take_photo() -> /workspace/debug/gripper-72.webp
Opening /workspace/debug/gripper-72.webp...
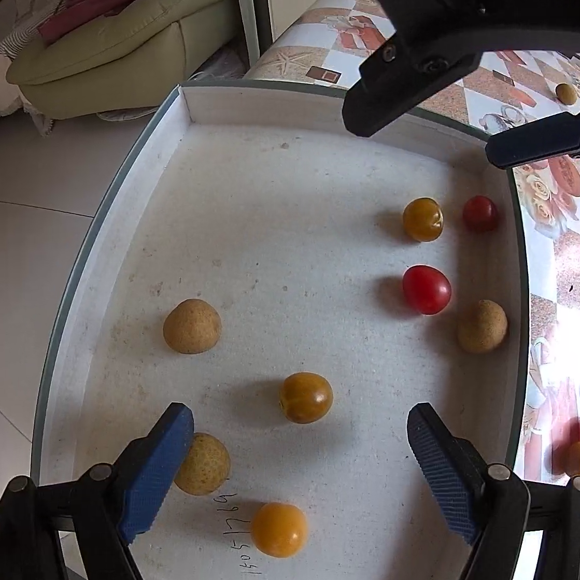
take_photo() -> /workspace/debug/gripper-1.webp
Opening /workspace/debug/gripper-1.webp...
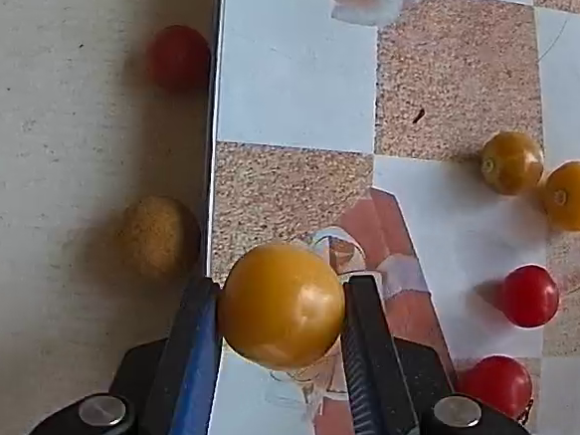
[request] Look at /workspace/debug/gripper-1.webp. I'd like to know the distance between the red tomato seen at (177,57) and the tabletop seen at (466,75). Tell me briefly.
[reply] ~103 millimeters
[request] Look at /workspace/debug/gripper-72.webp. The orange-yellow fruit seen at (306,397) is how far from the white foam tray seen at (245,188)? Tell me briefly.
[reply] Roughly 120 millimeters in a straight line.
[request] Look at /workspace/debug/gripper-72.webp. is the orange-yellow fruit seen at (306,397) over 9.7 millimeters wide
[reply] Yep.
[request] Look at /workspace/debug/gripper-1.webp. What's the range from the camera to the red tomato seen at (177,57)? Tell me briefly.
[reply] 190 millimeters from the camera.
